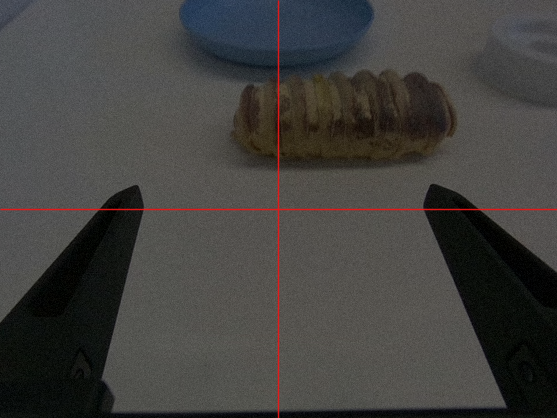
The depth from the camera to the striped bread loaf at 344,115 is 24.3 cm.
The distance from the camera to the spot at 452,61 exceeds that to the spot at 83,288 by 29.6 cm.
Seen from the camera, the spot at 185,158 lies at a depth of 26.1 cm.
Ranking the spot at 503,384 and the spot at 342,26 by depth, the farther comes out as the spot at 342,26.
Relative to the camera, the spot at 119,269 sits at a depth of 9.6 cm.
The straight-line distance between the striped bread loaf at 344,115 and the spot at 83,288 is 20.2 cm.
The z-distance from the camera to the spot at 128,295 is 18.6 cm.
